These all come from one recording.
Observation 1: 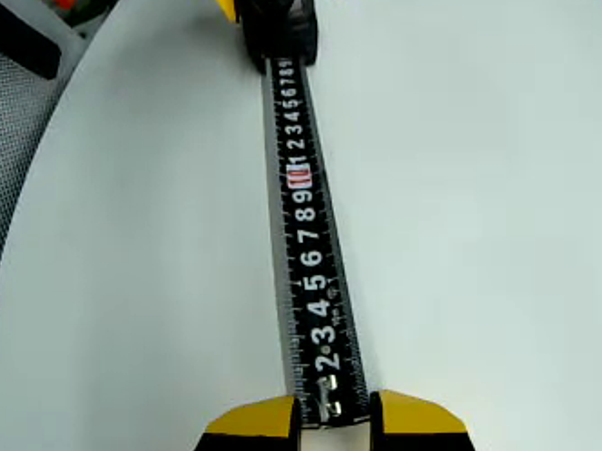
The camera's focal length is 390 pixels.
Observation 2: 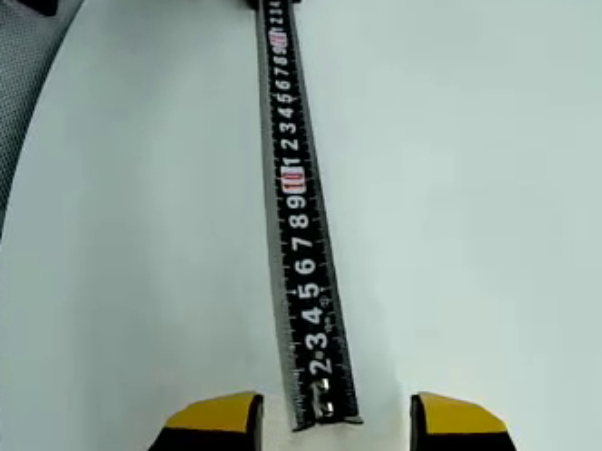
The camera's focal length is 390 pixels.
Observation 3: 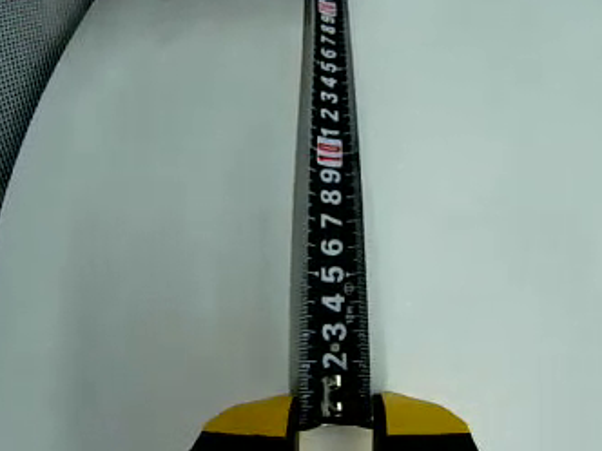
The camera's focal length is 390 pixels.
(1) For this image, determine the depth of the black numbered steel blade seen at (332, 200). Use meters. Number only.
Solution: 0.143
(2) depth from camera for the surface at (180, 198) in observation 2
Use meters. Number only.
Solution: 0.180
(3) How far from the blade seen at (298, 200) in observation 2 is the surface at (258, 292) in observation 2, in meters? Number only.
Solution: 0.044
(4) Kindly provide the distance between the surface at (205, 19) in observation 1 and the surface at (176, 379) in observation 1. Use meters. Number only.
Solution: 0.266
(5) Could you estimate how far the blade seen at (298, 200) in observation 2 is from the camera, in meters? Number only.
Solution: 0.171
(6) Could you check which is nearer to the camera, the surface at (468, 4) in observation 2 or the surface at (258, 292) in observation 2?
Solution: surface at (258, 292) in observation 2
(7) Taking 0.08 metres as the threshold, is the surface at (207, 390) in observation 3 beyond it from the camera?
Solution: Yes.
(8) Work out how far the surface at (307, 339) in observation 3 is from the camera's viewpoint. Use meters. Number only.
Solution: 0.115
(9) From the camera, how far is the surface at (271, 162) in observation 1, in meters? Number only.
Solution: 0.182
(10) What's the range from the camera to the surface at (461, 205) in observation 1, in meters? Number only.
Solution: 0.161
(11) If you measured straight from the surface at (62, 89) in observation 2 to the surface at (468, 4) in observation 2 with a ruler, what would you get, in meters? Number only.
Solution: 0.293
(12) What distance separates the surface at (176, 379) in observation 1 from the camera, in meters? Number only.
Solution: 0.138
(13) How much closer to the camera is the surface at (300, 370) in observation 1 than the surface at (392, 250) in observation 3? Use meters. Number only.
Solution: 0.022
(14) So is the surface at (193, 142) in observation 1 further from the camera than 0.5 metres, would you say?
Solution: No.
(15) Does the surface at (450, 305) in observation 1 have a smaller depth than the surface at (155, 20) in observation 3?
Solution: Yes.
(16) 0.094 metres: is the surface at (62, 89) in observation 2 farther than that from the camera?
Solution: Yes.
